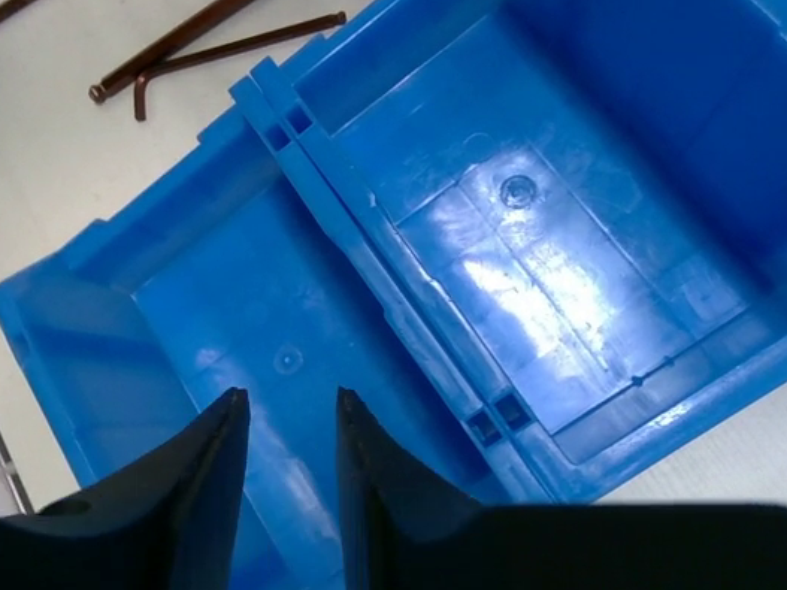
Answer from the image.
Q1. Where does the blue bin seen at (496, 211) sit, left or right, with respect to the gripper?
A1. Right.

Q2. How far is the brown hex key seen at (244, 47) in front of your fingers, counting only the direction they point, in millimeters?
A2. Roughly 287 mm.

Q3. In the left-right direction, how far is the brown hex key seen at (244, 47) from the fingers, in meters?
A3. Left by 0.040 m.

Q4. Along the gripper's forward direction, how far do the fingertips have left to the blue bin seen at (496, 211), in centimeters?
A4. Roughly 16.5 cm.

